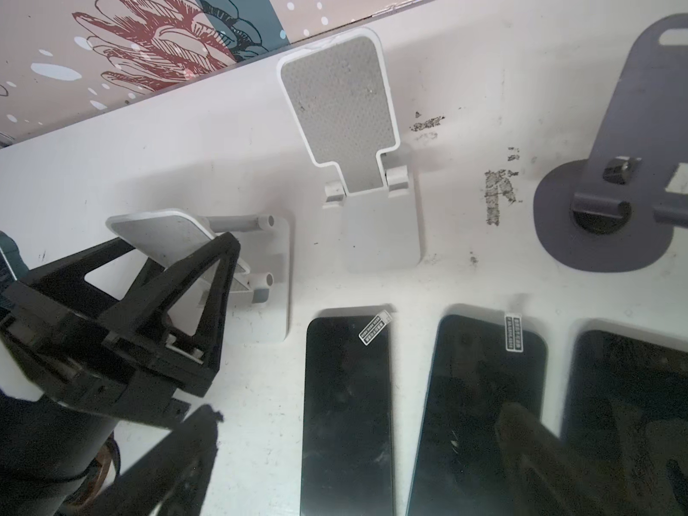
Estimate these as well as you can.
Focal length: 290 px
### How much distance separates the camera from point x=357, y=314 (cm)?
24.7 centimeters or so.

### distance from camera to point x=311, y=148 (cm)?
20.7 centimeters from the camera.

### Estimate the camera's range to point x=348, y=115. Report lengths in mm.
185 millimeters.

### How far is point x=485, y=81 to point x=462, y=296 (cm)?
Estimated: 18.7 centimeters.

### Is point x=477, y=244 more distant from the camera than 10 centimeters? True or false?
True.

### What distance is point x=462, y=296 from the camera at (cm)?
It's about 22.0 centimeters away.

